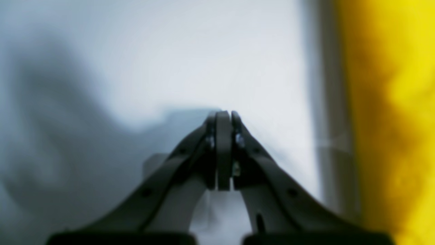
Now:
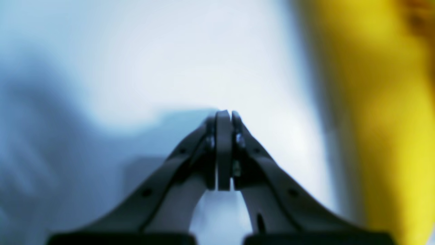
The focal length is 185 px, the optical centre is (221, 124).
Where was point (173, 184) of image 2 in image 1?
on the gripper
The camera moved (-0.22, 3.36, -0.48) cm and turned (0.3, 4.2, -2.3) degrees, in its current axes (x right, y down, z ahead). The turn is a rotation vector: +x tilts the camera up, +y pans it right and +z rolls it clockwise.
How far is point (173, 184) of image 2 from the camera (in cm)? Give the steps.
Match in image 1: it moves with the camera, so can't triangulate
Depth by eye ≈ 6.7 cm
